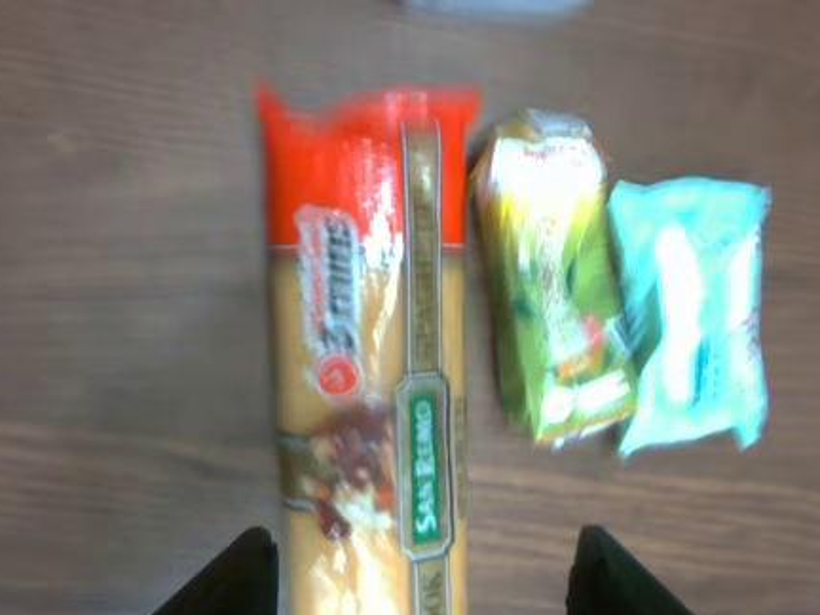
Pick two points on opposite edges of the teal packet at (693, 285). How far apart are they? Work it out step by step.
Real size ≈ 12.4 cm
Edge pixels: (688, 178), (700, 436)
Apparent size = sqrt((700 - 688)^2 + (436 - 178)^2) = 258 px
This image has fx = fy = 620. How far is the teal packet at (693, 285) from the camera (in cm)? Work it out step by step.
Distance from the camera = focal length * real size / apparent size = 620 * 12.4 / 258 = 29.8 cm
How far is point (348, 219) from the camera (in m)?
0.24
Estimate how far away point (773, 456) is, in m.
0.33
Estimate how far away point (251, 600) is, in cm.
8.3
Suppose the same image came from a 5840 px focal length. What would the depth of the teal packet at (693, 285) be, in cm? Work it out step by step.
Distance from the camera = focal length * real size / apparent size = 5840 * 12.4 / 258 = 280.7 cm
